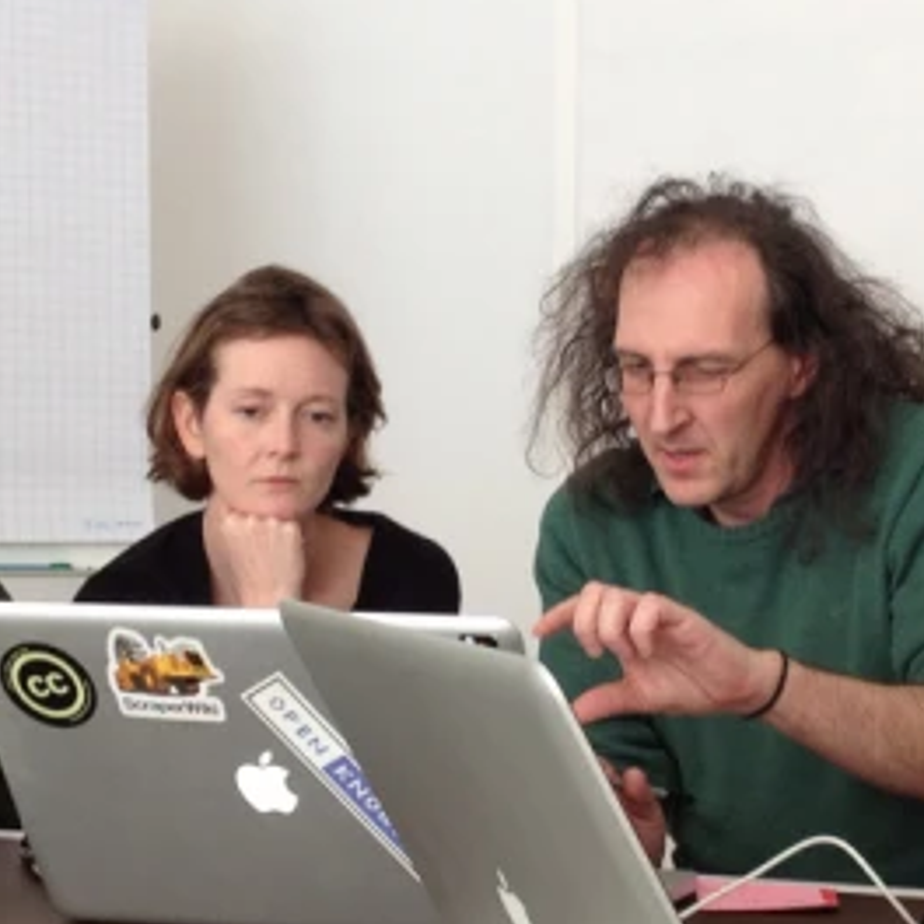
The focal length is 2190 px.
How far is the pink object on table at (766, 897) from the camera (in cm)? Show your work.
Edges: (694, 893), (838, 901)
Physical span ~ 10.8 cm
Apparent span = sqrt((838 - 694)**2 + (901 - 893)**2) = 144 px
Depth = focal length * physical span / apparent span = 2190 * 10.8 / 144 = 164.2 cm
